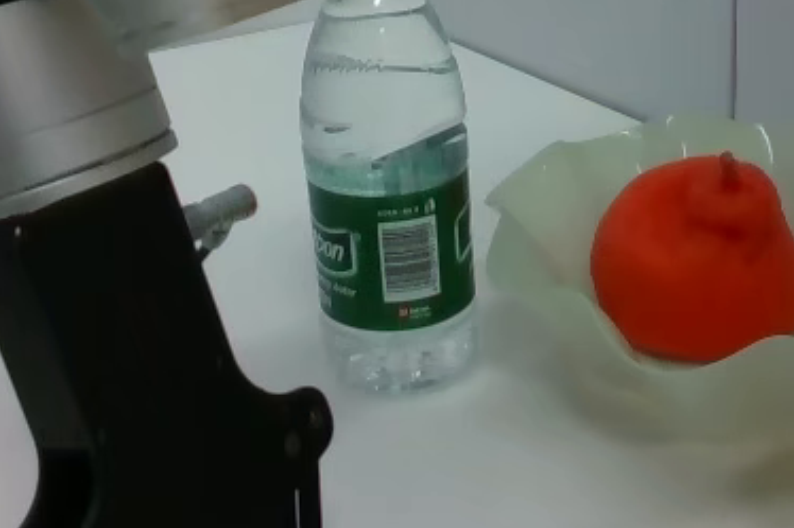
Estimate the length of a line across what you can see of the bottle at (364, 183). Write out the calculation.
Real size ~ 5.8 cm
Endpoints: (308, 189), (468, 174)
Size in the image = sqrt((468 - 308)**2 + (189 - 174)**2) = 161 px
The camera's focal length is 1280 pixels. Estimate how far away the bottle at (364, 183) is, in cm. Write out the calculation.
Distance = focal length * real size / size in the image = 1280 * 5.8 / 161 = 46.1 cm
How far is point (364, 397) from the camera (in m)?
0.481
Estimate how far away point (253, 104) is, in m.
0.811
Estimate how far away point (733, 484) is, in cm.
42.0
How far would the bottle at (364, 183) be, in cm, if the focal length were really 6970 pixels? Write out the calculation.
Distance = focal length * real size / size in the image = 6970 * 5.8 / 161 = 251.1 cm
